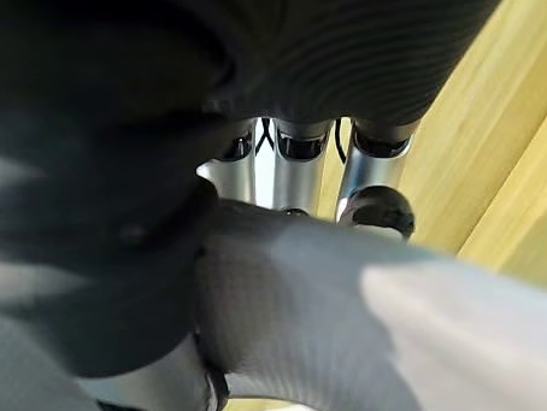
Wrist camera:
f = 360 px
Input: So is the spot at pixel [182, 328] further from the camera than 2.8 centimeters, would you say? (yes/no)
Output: Yes
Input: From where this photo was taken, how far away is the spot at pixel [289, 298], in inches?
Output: About 2.8 inches
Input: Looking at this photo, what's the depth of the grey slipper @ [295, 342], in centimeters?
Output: About 7.3 centimeters
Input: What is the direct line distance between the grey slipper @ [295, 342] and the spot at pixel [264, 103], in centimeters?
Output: About 5.0 centimeters
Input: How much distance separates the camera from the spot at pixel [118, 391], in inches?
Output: About 2.6 inches
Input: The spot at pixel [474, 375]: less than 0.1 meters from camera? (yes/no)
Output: Yes
